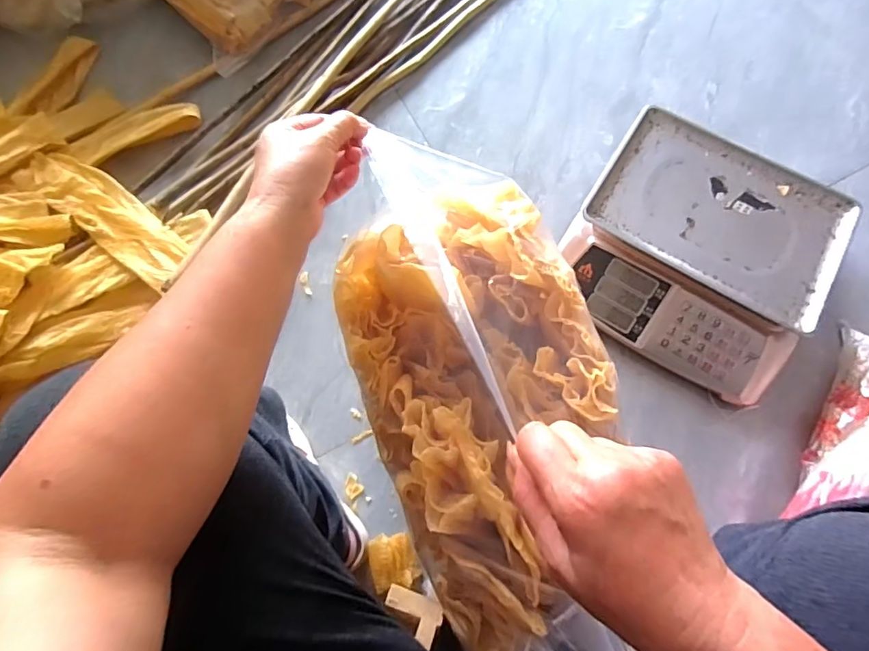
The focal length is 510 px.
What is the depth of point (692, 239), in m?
0.719
